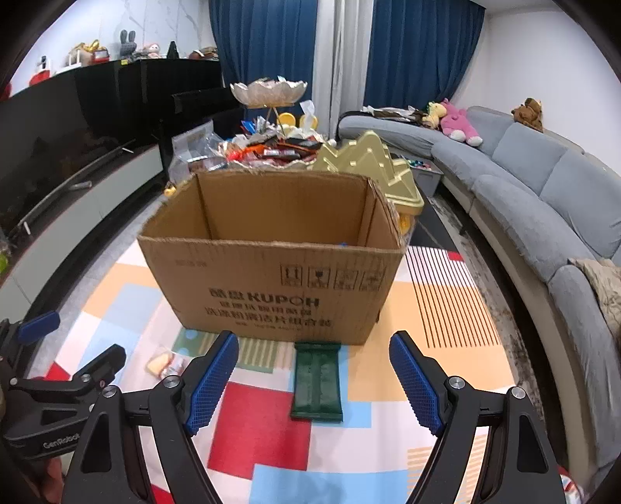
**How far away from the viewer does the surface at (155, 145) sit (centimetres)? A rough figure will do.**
124 cm.

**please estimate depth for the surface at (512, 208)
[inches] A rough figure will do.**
28 in.

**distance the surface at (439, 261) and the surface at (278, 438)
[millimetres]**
388 mm.

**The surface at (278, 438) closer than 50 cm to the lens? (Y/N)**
Y.

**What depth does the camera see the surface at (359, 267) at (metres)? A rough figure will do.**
0.18 m.

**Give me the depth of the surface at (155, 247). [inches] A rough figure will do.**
7 in.

